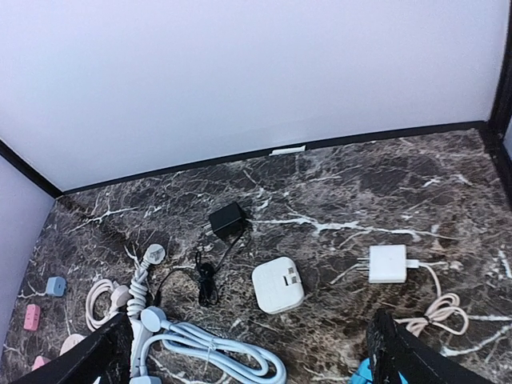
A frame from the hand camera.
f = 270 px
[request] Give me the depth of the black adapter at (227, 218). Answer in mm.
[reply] 399 mm
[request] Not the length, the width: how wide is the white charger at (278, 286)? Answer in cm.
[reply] 5.9 cm
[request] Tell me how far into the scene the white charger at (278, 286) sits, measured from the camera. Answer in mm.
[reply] 319 mm
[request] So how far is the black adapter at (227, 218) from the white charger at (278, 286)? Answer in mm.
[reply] 129 mm
